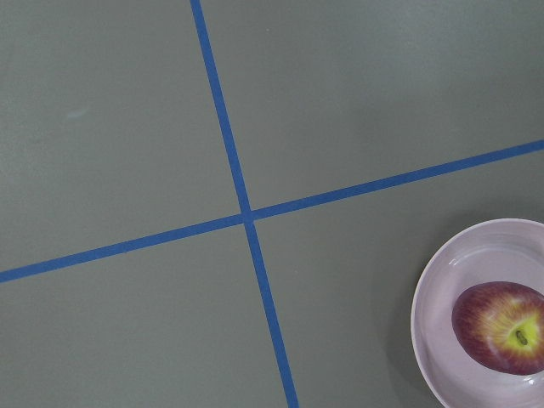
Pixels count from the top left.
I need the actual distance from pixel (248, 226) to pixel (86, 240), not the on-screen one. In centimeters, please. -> about 15.9 centimeters
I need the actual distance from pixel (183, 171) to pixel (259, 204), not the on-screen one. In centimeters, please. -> about 8.4 centimeters
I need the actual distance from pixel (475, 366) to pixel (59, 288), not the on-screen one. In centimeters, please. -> about 40.7 centimeters
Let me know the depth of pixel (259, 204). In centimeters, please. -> about 39.6 centimeters
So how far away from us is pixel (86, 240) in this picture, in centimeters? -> about 38.6 centimeters
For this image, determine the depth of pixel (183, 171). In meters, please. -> about 0.397 meters
